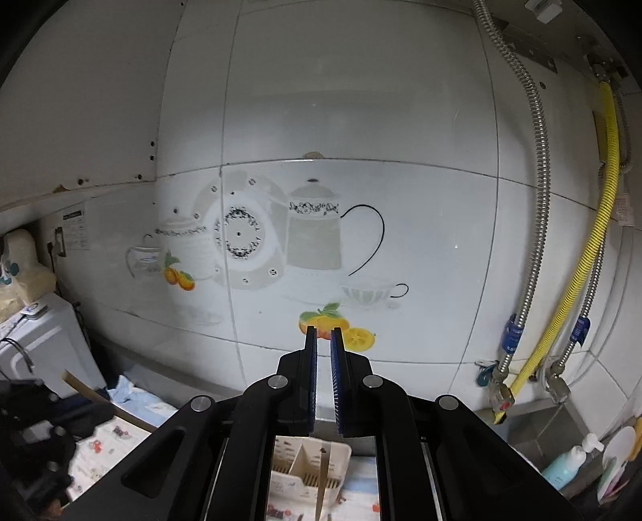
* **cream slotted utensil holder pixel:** x=297, y=465
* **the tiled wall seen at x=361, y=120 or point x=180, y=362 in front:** the tiled wall seen at x=361, y=120
